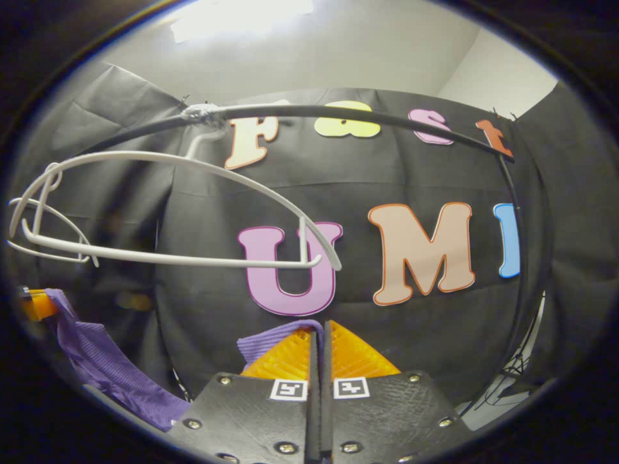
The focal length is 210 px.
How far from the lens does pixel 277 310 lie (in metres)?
0.529

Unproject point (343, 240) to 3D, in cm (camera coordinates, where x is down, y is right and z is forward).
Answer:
(2.7, 9.1, 54.7)

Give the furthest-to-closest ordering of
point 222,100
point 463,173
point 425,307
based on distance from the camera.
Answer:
point 222,100
point 463,173
point 425,307

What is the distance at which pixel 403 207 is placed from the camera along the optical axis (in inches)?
20.80

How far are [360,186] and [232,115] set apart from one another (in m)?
0.453

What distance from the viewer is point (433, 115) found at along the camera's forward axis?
2.078 ft

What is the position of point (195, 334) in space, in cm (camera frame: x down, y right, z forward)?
(36.1, -36.5, 49.7)

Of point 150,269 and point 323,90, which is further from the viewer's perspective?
point 323,90

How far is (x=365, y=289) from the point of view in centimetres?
51.6

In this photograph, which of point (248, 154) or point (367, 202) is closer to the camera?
point (367, 202)

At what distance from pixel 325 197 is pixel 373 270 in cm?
26.6

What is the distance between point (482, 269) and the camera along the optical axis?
0.469m

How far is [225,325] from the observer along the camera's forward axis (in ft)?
1.724

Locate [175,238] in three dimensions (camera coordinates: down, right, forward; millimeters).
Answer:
(22, -438, 567)

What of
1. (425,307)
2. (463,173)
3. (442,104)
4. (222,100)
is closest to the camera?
(425,307)

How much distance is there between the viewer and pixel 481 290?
454 millimetres

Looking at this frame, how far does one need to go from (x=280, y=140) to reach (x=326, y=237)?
1.372 feet

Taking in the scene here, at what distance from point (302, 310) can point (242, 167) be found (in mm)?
544

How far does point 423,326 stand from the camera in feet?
1.528

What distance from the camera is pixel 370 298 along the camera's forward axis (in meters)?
0.510

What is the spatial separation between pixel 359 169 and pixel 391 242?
26.6cm

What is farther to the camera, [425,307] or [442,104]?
[442,104]

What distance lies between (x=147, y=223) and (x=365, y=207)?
68.9 cm
